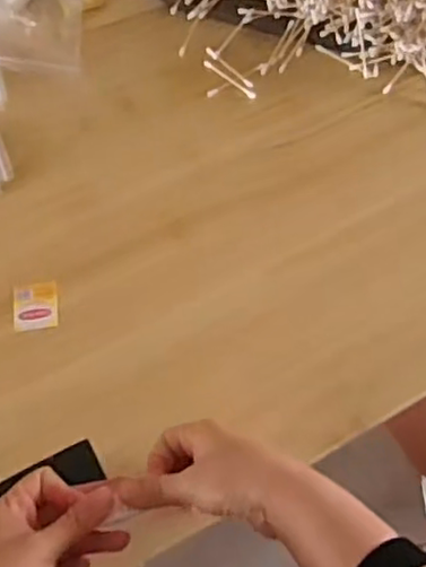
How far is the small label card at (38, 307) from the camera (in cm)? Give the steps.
Edge pixels: (35, 284), (35, 330)
Real size ≈ 4.2 cm
Apparent size = 330 - 284 = 46 px
Focal length ≈ 730 px
Distance = focal length * real size / apparent size = 730 * 4.2 / 46 = 66.7 cm
